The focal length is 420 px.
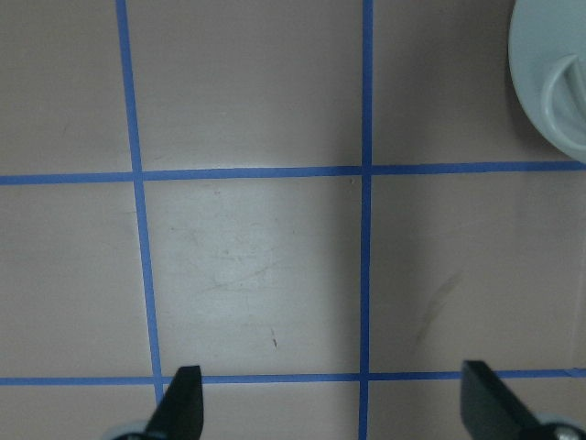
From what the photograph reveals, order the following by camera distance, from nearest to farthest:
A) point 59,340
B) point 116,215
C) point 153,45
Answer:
point 153,45, point 116,215, point 59,340

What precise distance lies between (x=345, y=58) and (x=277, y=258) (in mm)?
217

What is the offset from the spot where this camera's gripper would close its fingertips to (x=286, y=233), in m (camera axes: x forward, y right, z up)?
(0.293, -0.023, 0.043)

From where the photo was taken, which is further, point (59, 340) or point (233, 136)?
point (59, 340)

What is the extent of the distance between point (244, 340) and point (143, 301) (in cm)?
12.1

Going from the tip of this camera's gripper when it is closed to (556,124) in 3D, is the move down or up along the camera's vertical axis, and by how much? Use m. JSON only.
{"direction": "up", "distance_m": 0.135}

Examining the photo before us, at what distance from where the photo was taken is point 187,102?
425mm

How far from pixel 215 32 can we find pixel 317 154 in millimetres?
154

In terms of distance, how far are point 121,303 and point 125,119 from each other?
20.1 centimetres

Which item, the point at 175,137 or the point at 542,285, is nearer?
the point at 175,137

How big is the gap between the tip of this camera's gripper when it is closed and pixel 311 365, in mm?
343

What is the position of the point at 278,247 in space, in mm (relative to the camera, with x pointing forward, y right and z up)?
(456, -20, -31)

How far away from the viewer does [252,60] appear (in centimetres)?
41.6

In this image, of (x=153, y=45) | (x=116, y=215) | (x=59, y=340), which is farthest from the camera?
(x=59, y=340)

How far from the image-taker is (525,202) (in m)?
0.445

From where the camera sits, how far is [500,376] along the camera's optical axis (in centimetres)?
48.7

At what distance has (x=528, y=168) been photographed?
0.436 meters

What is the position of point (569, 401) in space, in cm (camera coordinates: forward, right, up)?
(49.4, 32.0, -21.3)

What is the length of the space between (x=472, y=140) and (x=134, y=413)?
1.605 ft

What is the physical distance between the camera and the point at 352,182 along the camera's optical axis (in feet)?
1.447

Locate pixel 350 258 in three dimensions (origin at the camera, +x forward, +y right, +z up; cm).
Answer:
(45.9, 5.8, -4.3)

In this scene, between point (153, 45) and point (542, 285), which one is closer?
point (153, 45)

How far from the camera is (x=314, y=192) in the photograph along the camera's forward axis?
44.4 centimetres

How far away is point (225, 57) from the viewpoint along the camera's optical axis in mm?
415

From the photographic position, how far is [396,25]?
409 millimetres

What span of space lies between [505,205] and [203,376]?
0.384 meters

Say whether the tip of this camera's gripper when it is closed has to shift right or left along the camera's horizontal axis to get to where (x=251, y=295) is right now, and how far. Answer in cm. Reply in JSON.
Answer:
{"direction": "left", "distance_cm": 6.2}
